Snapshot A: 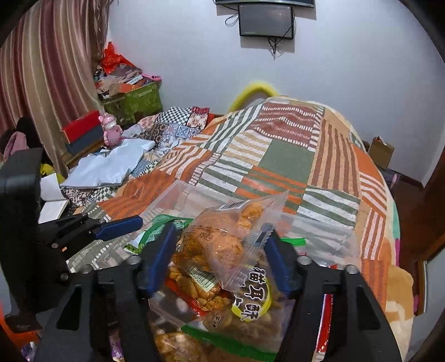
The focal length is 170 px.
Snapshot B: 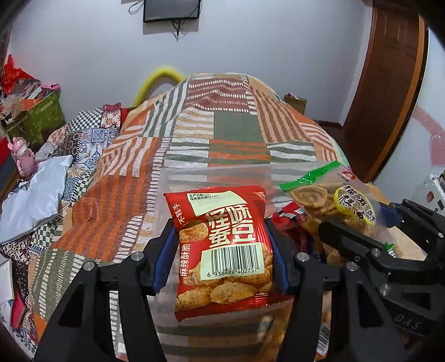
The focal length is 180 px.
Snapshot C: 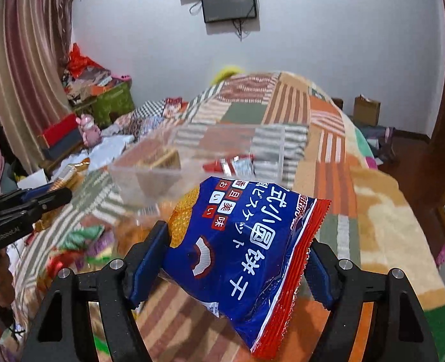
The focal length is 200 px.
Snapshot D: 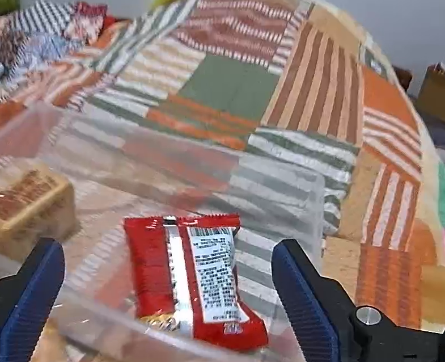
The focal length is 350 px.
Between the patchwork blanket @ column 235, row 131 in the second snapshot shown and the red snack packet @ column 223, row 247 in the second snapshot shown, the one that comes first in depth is the red snack packet.
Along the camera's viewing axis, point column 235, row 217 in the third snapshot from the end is 10.1 cm out.
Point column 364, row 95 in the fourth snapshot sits 46.9 cm from the camera.
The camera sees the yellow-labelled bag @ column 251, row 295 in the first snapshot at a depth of 10.2 cm.
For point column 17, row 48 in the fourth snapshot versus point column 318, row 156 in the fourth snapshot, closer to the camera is point column 318, row 156 in the fourth snapshot.
